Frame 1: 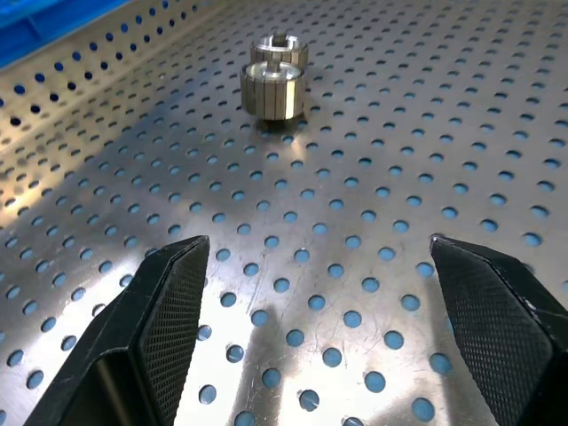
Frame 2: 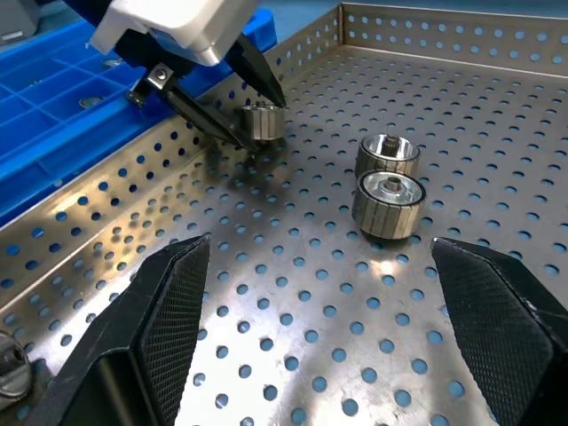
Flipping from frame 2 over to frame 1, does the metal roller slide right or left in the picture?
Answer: Left.
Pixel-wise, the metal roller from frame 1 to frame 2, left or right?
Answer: Right.
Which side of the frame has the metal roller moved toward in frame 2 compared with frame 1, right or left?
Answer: Right.
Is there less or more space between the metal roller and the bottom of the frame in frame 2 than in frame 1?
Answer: Less.
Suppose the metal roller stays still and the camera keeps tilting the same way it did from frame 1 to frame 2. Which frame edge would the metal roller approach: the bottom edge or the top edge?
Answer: The bottom edge.
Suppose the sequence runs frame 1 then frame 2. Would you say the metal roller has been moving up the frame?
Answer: No.
